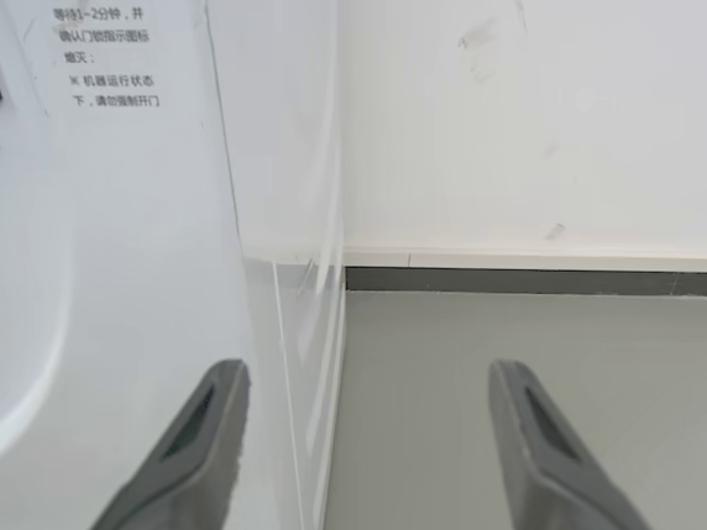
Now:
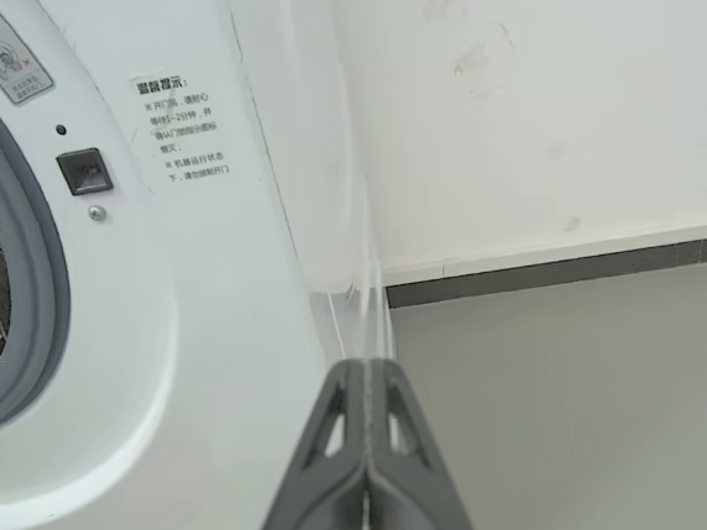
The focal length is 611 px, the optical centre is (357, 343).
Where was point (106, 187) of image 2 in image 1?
out of view
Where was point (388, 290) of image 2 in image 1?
[347, 271]
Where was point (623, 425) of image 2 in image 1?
hidden
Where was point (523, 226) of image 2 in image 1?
[501, 226]
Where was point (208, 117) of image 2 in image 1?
[137, 22]
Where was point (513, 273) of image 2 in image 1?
[482, 274]
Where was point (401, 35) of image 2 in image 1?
out of view
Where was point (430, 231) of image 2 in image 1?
[403, 214]
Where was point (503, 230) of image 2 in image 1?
[480, 227]
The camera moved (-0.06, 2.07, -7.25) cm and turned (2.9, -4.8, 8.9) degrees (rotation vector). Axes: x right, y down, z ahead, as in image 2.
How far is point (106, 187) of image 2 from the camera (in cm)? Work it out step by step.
Match in image 1: out of view, so can't triangulate
Depth ≈ 31.7 cm
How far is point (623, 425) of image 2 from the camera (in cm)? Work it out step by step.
Match in image 1: hidden, so can't triangulate
Depth ≈ 73.5 cm
